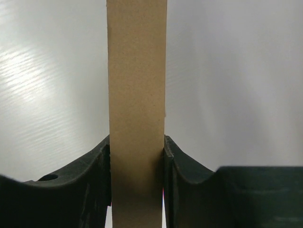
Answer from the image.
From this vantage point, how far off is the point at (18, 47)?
Approx. 0.238 m.
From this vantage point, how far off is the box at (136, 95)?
Approx. 0.106 m.
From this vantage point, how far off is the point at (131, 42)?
Approx. 0.100 m.
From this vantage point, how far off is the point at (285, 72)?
Approx. 0.312 m.
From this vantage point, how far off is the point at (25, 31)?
Approx. 0.236 m.
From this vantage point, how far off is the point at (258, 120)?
Approx. 0.319 m.
